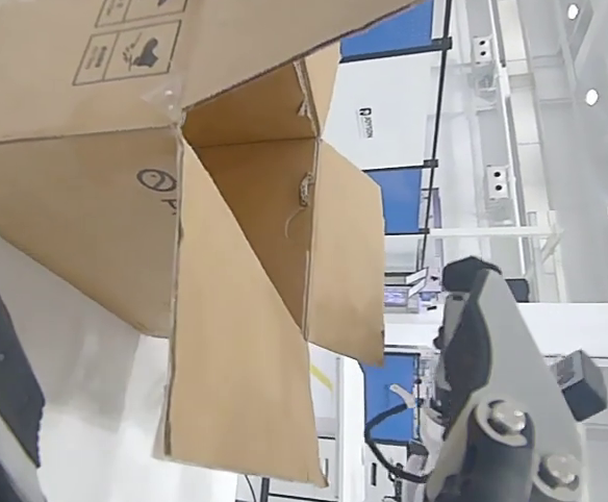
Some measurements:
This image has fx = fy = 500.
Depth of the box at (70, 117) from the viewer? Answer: That's 20.3 cm.
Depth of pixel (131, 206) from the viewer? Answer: That's 24.1 cm.
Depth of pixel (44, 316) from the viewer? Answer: That's 33.0 cm.
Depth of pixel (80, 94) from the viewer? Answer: That's 20.8 cm.
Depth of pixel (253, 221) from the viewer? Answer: That's 51.4 cm.
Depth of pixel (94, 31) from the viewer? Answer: That's 22.6 cm.
